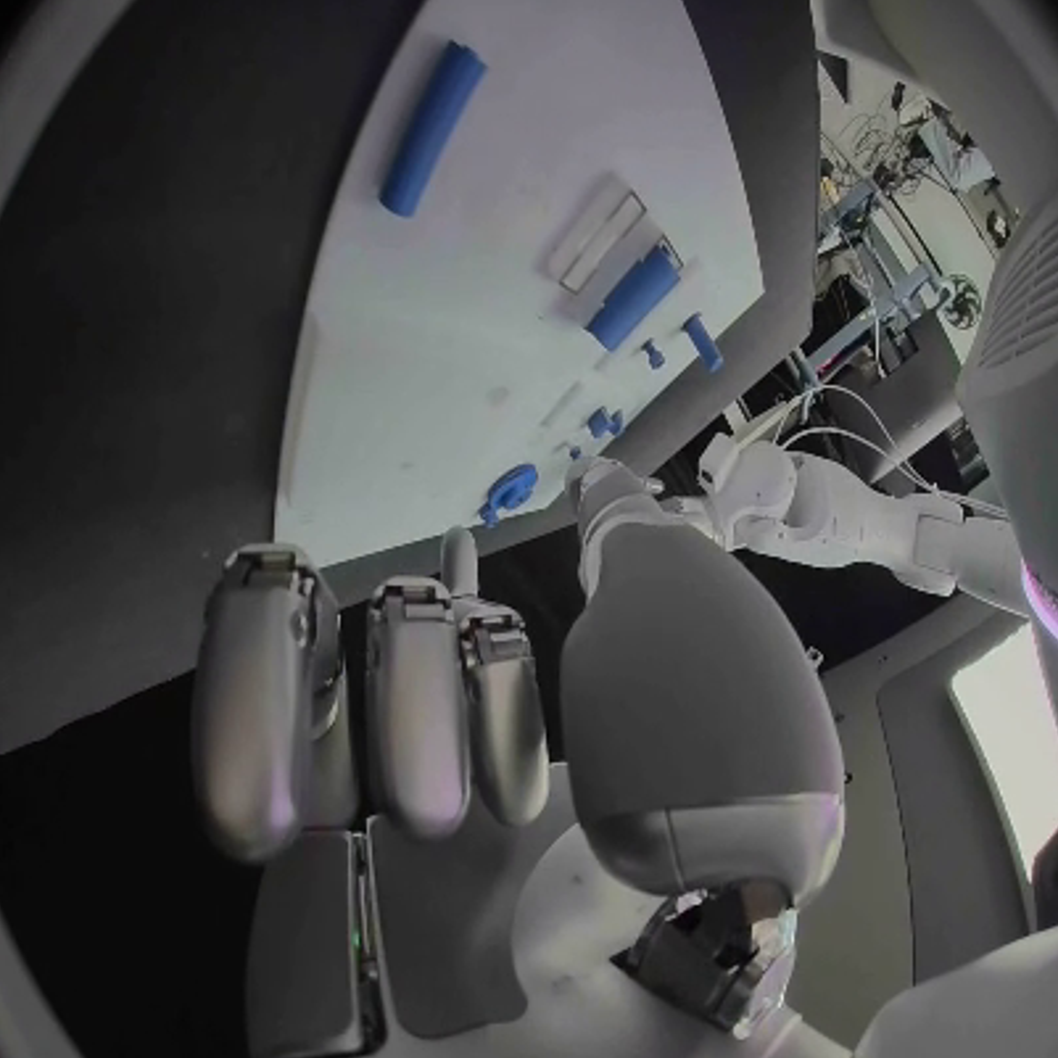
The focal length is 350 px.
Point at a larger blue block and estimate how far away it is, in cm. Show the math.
Location: (631, 299)
Edge pixels: (597, 336), (674, 255)
Size in the image = √((674 - 597)² + (336 - 255)²) = 112 px
Real size ≈ 6.1 cm
Distance = focal length × real size / size in the image = 350 × 6.1 / 112 = 19.1 cm
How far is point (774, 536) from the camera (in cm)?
37.2
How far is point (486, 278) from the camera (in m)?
0.153
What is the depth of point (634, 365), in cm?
30.3
